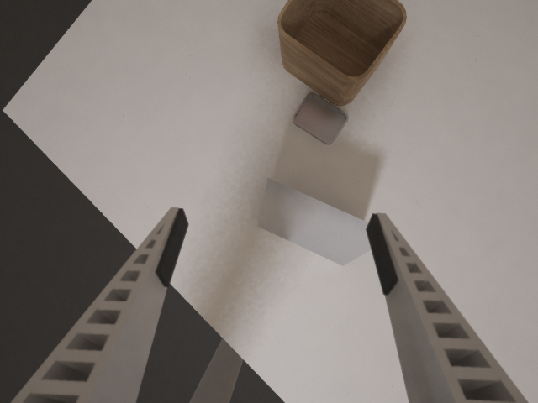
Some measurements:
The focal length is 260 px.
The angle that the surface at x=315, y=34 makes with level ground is 0°.
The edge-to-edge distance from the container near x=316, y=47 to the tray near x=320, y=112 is 4 mm.
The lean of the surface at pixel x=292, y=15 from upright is 0°.
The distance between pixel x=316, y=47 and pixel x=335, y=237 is 270 mm.
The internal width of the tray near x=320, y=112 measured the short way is 44 mm.
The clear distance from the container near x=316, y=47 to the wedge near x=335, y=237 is 137 mm.
